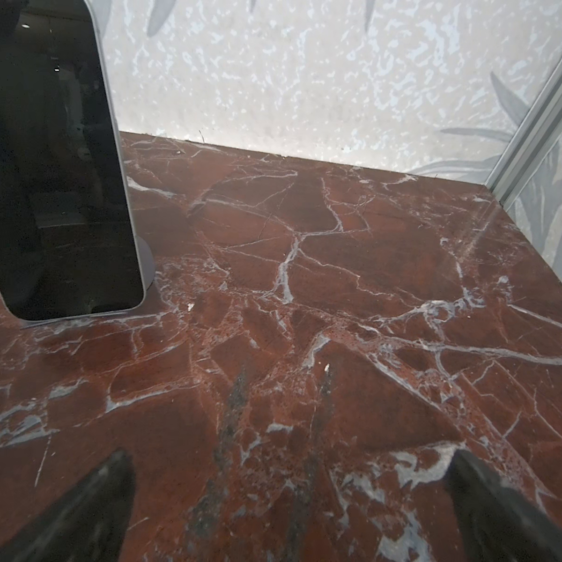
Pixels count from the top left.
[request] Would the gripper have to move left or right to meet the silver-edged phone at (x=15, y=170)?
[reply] left
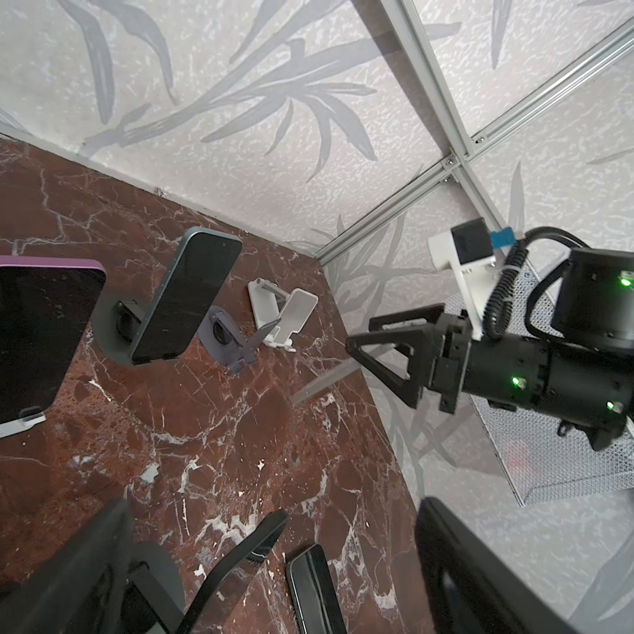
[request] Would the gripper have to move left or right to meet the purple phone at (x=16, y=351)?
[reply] left
